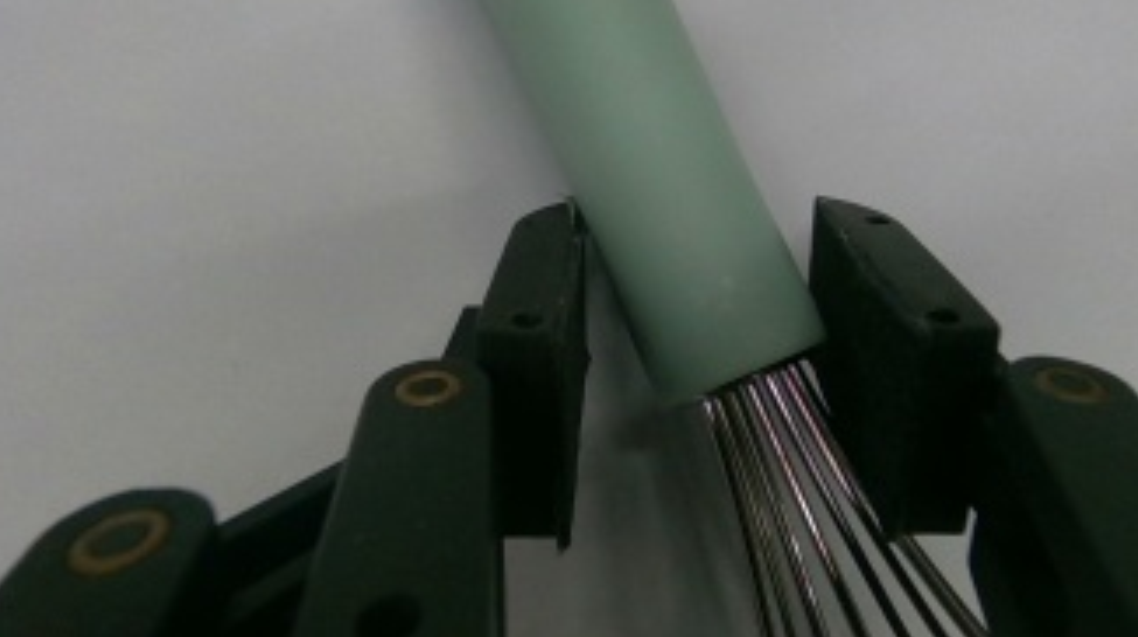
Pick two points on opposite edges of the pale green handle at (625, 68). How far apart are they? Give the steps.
Real size ≈ 2.2 cm
Opposite edges: (538, 108), (688, 40)
Size in pixels = √((688 - 538)² + (108 - 40)²) = 165 px
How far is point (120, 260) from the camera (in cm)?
10.8
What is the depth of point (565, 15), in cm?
9.8
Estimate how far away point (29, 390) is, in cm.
10.3
